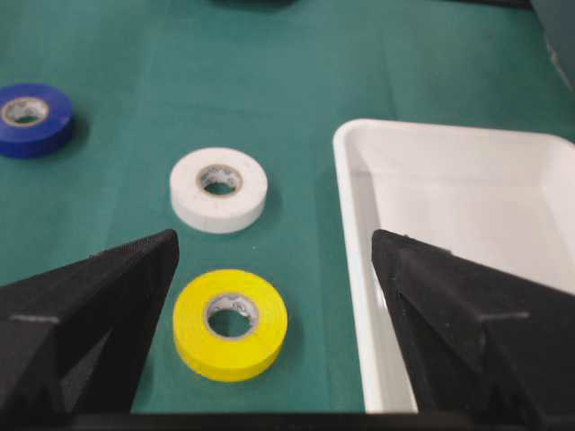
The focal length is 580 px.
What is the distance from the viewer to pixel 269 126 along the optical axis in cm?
51.7

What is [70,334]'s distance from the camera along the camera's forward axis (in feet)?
0.306

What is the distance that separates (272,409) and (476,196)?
261mm

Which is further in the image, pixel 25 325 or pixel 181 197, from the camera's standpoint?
pixel 181 197

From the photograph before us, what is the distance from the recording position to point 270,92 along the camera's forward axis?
54.8cm

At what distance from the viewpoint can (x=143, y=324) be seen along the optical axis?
0.428 ft

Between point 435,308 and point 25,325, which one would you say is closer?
point 25,325

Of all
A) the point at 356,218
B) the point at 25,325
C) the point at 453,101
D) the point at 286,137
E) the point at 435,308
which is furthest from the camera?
the point at 453,101

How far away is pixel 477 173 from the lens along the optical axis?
1.648ft

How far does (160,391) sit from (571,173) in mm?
373

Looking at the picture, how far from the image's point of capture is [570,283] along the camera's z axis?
0.446 meters

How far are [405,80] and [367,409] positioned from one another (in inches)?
14.68

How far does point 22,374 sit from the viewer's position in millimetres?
79

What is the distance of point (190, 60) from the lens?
1.848 feet

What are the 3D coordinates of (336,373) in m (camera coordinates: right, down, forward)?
(0.034, 0.096, 0.370)

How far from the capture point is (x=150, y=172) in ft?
1.509

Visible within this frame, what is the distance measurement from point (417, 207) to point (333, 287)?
11.2cm

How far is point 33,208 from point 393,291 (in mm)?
354

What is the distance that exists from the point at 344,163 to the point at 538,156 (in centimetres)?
18.2

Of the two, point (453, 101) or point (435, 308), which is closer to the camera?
point (435, 308)

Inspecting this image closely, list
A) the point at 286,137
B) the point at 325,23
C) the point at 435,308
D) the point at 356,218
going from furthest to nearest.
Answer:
the point at 325,23
the point at 286,137
the point at 356,218
the point at 435,308

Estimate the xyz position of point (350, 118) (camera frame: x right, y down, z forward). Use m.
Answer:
(0.062, -0.097, 0.539)

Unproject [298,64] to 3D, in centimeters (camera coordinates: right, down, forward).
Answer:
(1.5, -16.0, 58.4)
